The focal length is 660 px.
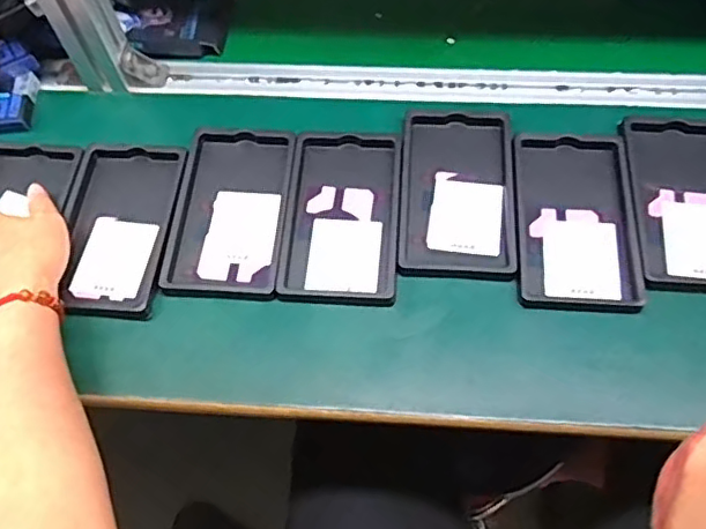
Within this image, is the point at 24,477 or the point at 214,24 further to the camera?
the point at 214,24

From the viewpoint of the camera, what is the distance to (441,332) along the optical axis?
50.6 cm

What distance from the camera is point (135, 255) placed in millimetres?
539

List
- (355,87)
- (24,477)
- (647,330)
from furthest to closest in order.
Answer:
(355,87) > (647,330) > (24,477)

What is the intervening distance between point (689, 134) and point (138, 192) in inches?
18.78

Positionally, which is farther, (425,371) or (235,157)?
(235,157)

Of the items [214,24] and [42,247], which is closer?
[42,247]

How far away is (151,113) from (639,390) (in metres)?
0.494

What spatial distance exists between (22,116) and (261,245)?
0.873ft

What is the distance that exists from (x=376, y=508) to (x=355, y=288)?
0.826 ft

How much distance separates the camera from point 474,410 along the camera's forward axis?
19.31 inches

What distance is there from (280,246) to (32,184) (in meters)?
0.225

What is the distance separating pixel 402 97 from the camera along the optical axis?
24.29 inches

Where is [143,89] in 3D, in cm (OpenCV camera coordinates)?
(-20.1, -16.8, 62.8)

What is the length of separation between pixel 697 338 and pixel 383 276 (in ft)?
0.777

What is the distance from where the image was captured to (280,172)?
1.873ft

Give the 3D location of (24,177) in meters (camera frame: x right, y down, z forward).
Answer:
(-0.288, -0.077, 0.575)

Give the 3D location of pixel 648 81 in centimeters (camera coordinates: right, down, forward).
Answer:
(27.1, -16.8, 60.8)

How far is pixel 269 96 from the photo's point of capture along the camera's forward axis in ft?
2.047

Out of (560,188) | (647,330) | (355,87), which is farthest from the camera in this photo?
(355,87)

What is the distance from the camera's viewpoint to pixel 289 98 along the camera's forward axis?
623 millimetres

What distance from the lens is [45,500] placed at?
37.0cm

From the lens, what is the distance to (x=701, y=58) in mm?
623
